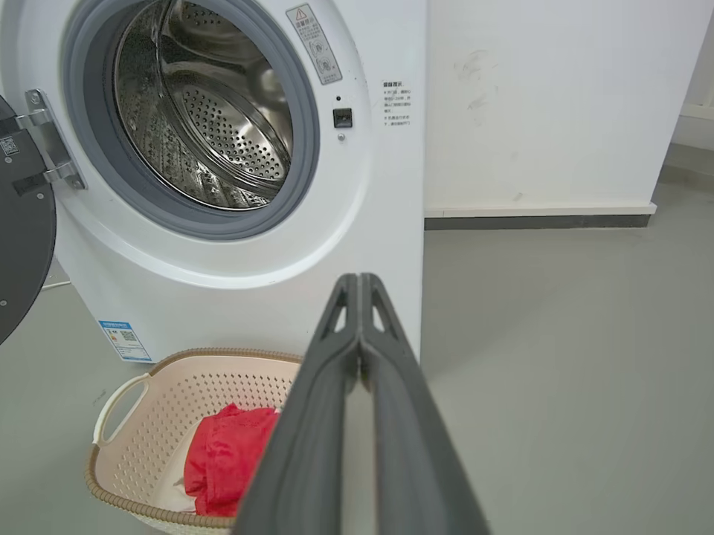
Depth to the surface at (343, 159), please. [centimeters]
47.1 centimeters
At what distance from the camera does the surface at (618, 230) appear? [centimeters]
107.6 centimeters
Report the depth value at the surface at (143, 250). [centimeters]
59.6 centimeters
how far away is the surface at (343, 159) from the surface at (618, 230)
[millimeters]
991 millimeters
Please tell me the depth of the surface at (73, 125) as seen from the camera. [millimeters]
490 millimeters
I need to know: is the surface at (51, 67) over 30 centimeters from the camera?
yes
